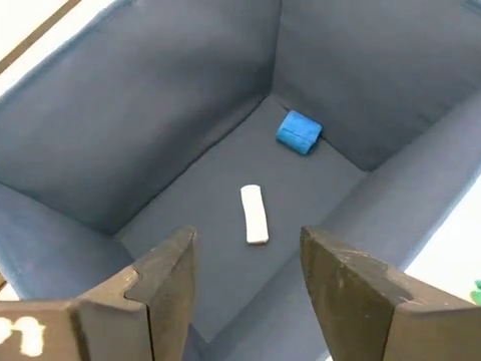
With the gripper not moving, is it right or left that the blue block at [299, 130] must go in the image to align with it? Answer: left
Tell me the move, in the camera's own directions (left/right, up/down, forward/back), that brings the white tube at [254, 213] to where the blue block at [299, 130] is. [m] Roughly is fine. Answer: right 0.07m / up 0.12m / forward 0.02m
